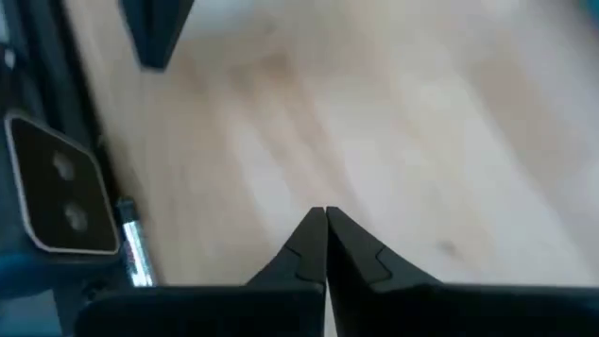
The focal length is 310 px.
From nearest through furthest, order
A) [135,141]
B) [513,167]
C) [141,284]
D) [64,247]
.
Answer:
[64,247] → [141,284] → [135,141] → [513,167]

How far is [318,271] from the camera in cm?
6.1

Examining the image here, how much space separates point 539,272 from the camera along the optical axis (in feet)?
0.483

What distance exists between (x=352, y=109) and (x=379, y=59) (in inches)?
1.49

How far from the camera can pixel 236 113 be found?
0.490 ft

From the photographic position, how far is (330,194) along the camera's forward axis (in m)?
0.143

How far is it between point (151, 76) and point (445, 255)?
164 millimetres

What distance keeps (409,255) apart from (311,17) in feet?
0.454

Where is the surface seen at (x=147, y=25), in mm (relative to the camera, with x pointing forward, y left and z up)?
(118, 59, 55)

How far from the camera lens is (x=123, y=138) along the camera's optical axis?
13.7 cm

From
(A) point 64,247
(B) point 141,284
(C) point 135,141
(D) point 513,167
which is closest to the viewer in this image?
(A) point 64,247

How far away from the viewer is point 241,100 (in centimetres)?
15.2

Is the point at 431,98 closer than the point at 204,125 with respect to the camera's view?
No

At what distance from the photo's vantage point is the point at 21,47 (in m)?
0.144

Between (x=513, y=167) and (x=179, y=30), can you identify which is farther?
(x=513, y=167)

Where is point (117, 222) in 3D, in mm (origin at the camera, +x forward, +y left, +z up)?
(120, 72, -21)

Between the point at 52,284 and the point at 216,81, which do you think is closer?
the point at 52,284

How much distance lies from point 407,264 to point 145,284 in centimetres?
10.0

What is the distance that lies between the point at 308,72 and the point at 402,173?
72mm

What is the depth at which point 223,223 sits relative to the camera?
13.2 centimetres

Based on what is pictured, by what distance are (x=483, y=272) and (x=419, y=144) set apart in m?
0.067

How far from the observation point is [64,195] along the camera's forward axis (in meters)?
0.090

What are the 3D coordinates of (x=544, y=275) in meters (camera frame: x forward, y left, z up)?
(0.147, -0.118, -0.051)
